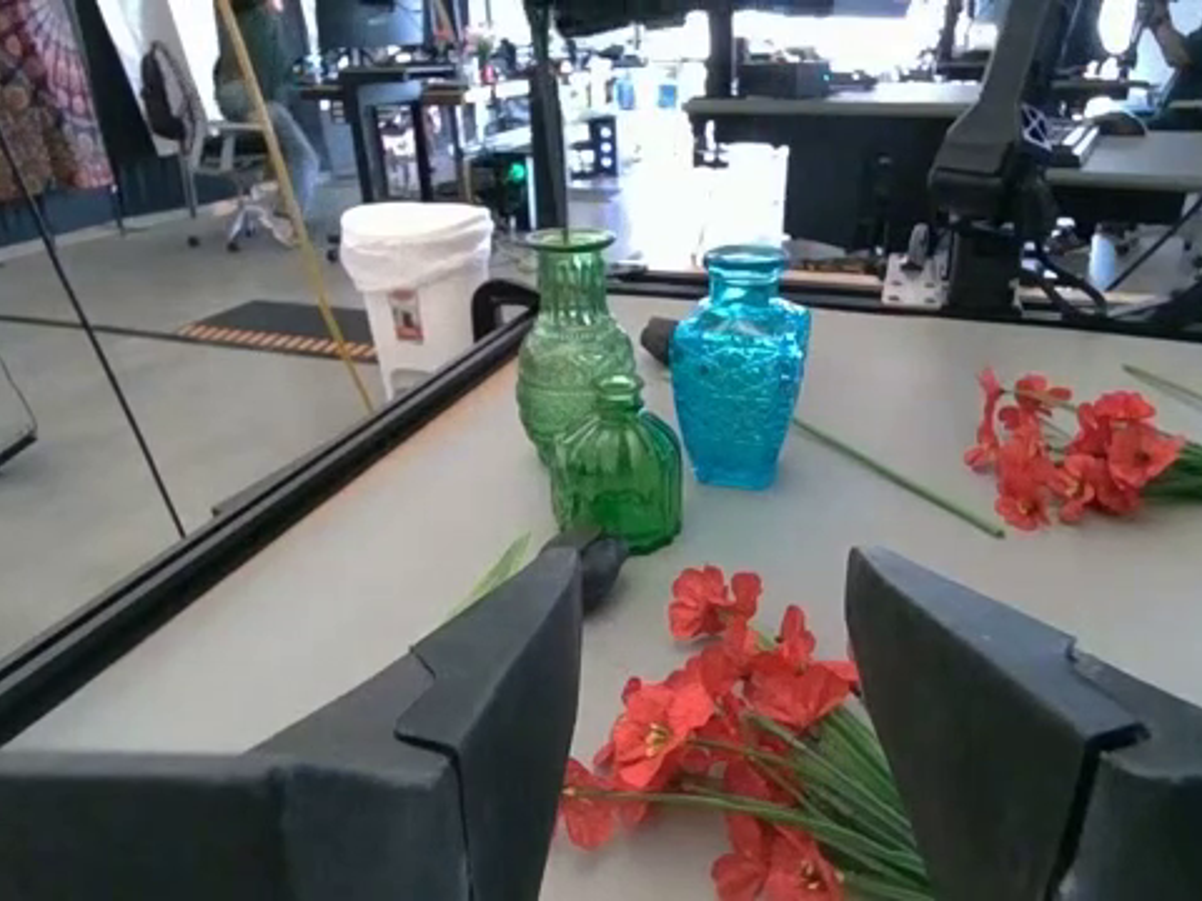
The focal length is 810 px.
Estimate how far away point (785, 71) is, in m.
1.324
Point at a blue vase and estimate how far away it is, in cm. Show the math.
Pixel: (742, 339)
Edge pixels: (714, 485), (758, 246)
Size in pixels = sqrt((758 - 714)^2 + (485 - 246)^2) = 243 px
Physical size ≈ 13.4 cm
Depth = focal length * physical size / size in pixels = 810 * 13.4 / 243 = 44.7 cm
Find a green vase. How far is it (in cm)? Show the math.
Pixel: (619, 459)
Edge pixels: (552, 464), (679, 464)
Size in pixels = 679 - 552 = 127 px
Physical size ≈ 6.4 cm
Depth = focal length * physical size / size in pixels = 810 * 6.4 / 127 = 40.8 cm
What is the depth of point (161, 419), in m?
2.657
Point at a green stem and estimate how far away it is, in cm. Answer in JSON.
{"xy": [887, 474], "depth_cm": 47.2}
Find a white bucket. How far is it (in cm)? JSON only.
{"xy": [414, 246], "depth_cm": 205.8}
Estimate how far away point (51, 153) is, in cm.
411.2
